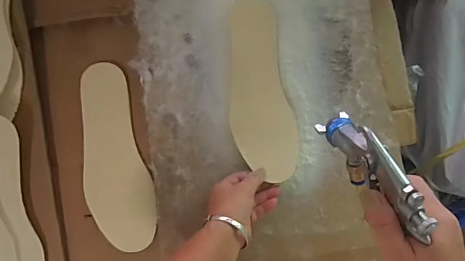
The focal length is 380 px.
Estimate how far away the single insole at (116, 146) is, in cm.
53.9
